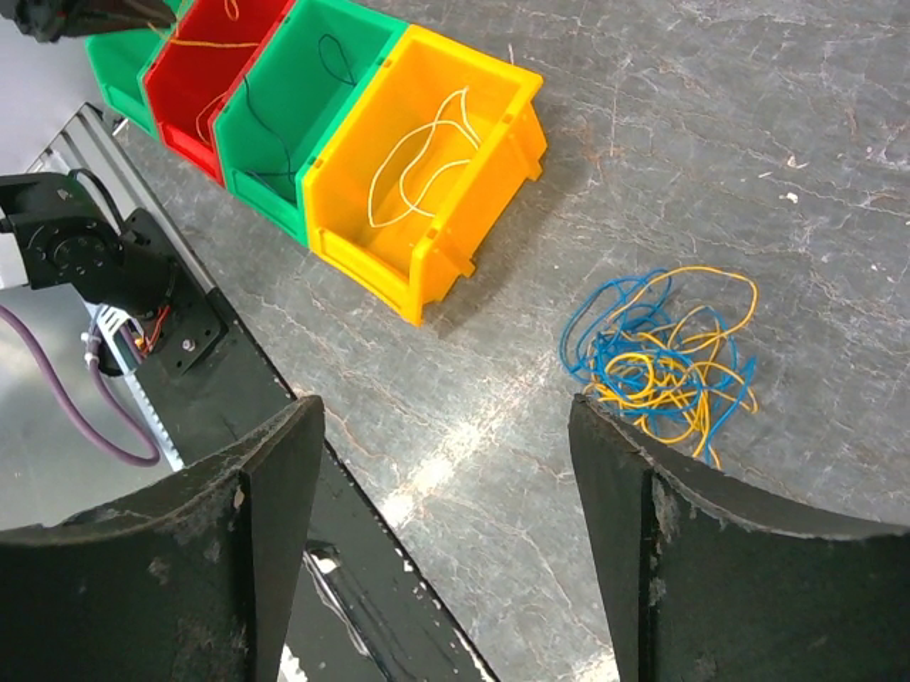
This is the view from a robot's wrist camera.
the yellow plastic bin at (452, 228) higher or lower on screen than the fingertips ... higher
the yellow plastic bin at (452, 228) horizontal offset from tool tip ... 0.5 cm to the right
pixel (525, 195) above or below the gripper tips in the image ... above
